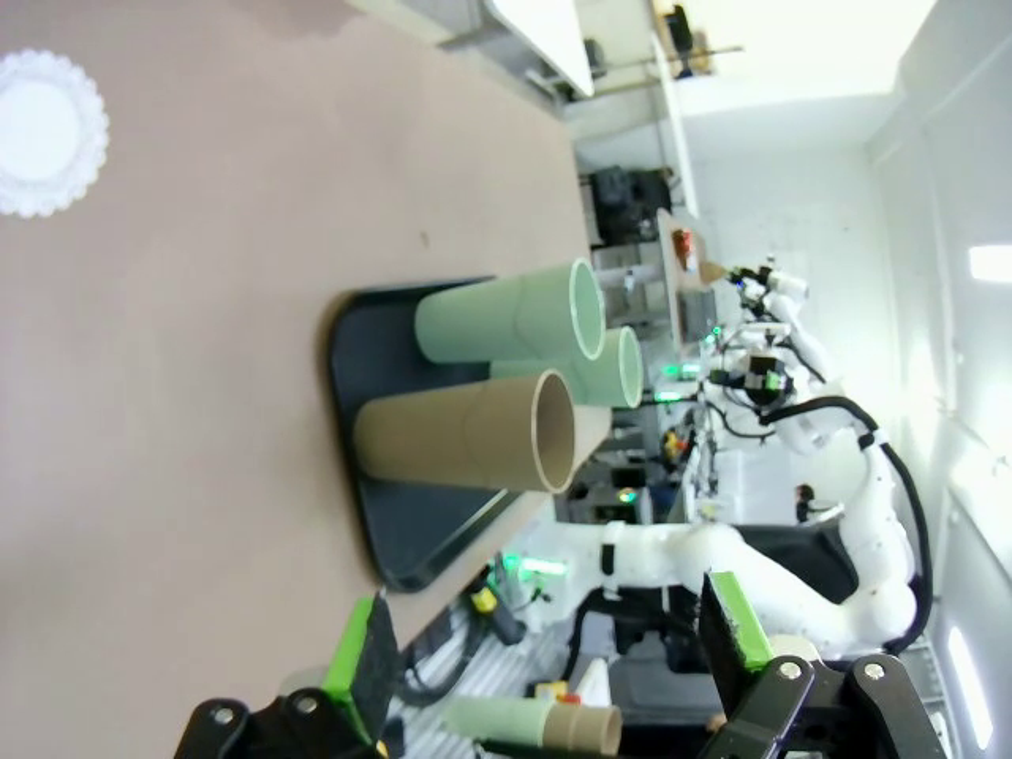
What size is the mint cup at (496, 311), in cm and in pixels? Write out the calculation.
True size ≈ 17.2 cm
Edge pixels: (416, 314), (602, 308)
Size in the image = √((602 − 416)² + (314 − 308)²) = 186 px
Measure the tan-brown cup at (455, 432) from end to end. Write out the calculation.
True size ≈ 16.9 cm
Edge pixels: (354, 432), (574, 432)
Size in the image = 574 − 354 = 220 px
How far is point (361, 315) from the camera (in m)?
0.463
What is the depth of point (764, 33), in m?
3.408
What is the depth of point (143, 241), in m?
0.282
